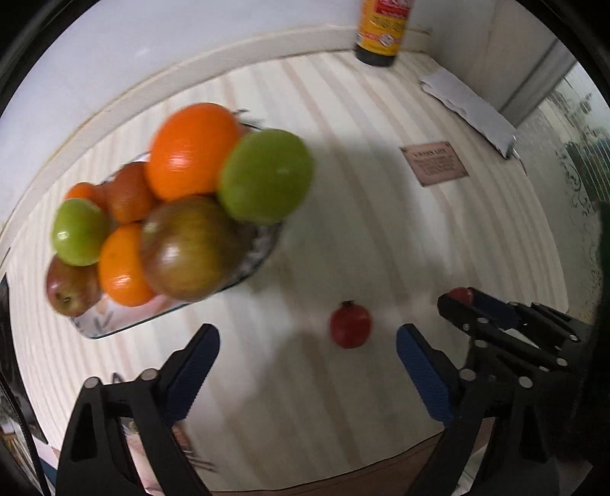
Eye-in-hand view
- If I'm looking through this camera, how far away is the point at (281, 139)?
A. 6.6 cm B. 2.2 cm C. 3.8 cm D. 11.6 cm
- D
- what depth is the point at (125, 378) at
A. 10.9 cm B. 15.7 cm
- B
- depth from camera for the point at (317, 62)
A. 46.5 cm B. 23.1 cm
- B
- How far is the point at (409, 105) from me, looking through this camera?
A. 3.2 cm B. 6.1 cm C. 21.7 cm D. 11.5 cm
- C
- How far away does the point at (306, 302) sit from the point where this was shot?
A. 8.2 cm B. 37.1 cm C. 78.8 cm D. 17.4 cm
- D
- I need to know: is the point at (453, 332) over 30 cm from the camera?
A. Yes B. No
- B
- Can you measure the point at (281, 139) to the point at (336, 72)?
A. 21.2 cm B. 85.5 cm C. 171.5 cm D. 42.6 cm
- A
